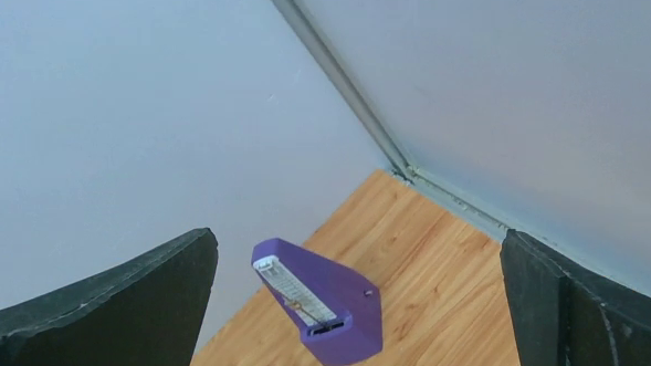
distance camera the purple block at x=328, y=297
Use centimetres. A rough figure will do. roughly 57 cm
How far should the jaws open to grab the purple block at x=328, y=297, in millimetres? roughly 105 mm
